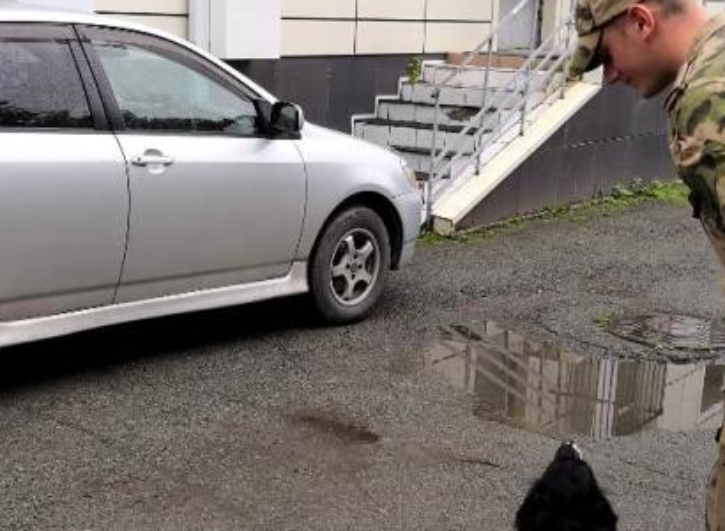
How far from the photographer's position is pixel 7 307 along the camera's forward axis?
17.8 ft

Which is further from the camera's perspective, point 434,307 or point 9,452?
point 434,307

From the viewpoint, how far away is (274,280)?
671 centimetres

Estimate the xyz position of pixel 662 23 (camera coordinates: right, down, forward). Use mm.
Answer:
(665, -533, 2727)

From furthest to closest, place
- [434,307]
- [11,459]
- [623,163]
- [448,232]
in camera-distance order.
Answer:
1. [623,163]
2. [448,232]
3. [434,307]
4. [11,459]

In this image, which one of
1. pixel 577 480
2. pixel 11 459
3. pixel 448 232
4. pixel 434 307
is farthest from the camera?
pixel 448 232

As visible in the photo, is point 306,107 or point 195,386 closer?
point 195,386

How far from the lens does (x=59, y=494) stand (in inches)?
176

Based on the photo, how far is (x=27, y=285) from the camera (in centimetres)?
544

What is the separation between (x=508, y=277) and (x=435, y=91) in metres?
2.71

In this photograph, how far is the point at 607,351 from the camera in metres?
6.96

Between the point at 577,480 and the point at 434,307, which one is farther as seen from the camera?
the point at 434,307

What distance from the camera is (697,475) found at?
199 inches

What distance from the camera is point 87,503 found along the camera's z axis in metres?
4.40

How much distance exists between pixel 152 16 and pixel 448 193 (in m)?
2.87

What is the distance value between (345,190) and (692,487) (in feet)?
9.25

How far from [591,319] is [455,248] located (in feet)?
7.14

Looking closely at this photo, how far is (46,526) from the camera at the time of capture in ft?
13.7

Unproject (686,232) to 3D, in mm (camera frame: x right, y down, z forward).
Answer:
(2942, -287, 10999)

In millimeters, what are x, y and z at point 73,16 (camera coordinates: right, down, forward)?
(-1421, -1215, 5896)

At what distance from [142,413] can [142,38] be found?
77.8 inches

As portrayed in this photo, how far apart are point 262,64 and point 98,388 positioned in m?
5.28

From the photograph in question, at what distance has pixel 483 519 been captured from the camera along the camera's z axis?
175 inches
